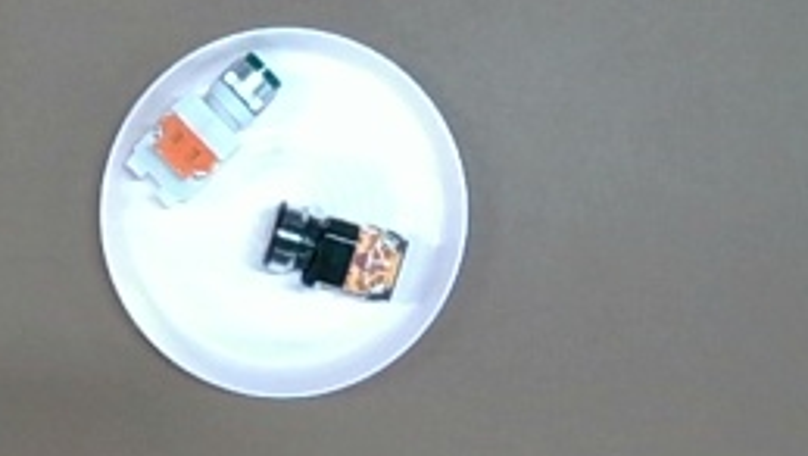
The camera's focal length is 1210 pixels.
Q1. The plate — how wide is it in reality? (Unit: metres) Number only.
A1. 0.185

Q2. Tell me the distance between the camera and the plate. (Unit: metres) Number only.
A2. 0.616

